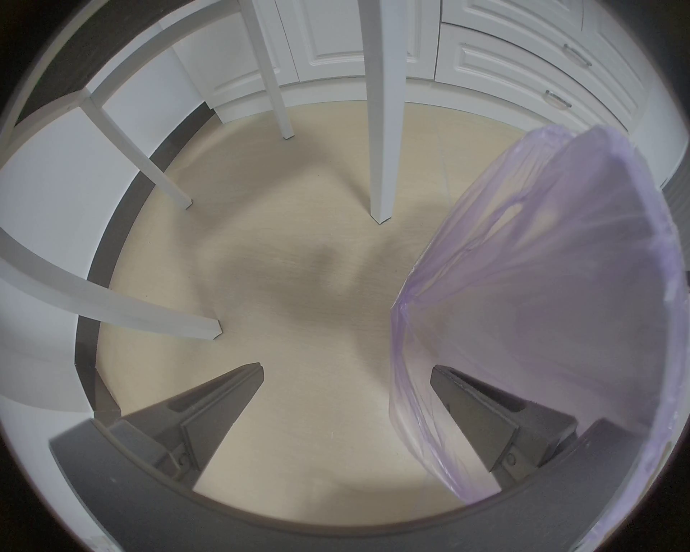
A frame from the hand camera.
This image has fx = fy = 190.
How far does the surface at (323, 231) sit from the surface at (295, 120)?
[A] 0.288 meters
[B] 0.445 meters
B
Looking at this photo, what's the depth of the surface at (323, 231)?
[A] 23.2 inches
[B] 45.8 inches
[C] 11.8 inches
C
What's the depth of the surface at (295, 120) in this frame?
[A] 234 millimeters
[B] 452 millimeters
B
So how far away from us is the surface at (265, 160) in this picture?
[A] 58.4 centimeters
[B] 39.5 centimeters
B
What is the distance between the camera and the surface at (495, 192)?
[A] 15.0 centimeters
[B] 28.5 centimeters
B
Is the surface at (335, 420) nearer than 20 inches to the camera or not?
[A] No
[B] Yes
B
